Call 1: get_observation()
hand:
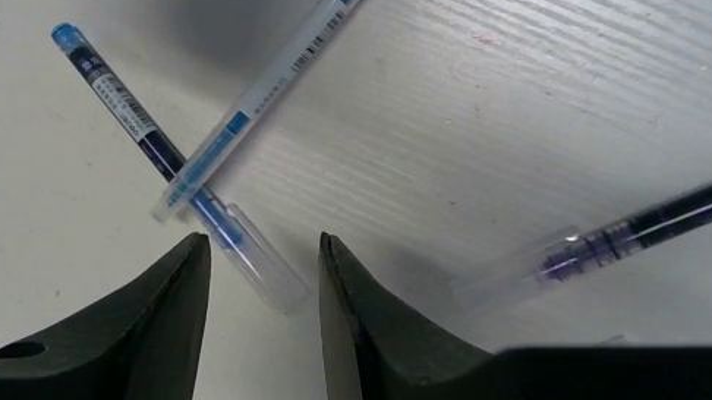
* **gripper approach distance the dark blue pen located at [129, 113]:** 8 cm.
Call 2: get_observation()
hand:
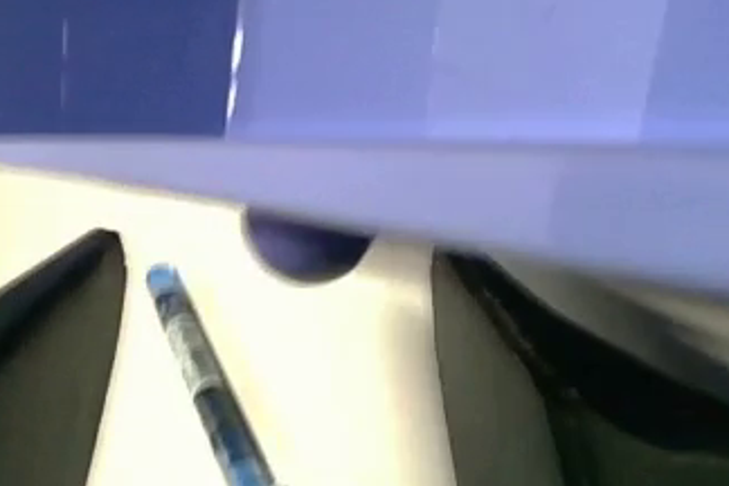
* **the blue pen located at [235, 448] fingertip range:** 11 cm.
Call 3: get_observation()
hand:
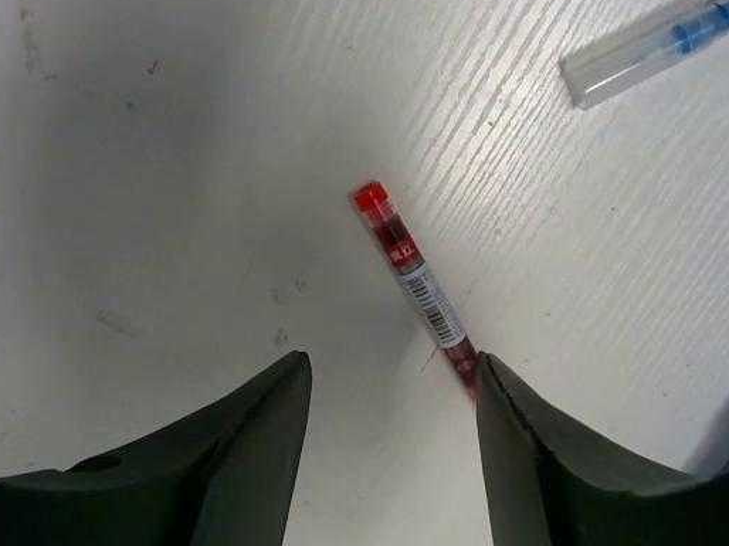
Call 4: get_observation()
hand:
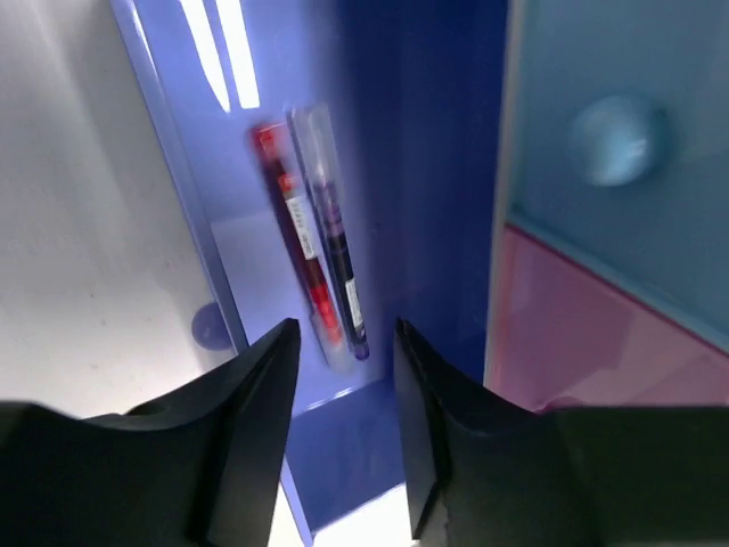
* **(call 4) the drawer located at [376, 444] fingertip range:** 13 cm.
